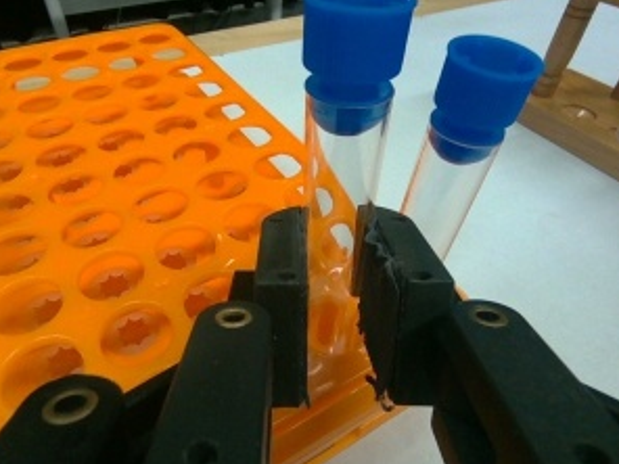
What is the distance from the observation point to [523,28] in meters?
0.413

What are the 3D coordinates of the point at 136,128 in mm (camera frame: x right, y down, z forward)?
(-70, -42, 181)

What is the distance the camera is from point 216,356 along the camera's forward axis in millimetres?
61

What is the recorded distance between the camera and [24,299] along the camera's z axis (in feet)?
0.393

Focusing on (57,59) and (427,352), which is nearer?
(427,352)

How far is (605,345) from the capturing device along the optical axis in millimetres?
177

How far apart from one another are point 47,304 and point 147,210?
0.142 feet

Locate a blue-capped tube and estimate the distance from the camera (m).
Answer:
[352, 97], 0.061 m

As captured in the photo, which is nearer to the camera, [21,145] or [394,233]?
[394,233]

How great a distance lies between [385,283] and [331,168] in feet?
0.073

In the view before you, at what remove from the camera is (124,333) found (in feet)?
0.383

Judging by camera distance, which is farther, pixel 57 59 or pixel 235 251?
pixel 57 59

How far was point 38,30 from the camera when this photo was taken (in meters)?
1.789

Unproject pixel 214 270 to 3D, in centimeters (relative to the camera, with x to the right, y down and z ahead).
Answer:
(-2.8, 1.1, 13.1)

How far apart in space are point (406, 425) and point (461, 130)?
0.106m

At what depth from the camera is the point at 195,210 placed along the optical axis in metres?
0.148

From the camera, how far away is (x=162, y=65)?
224 mm
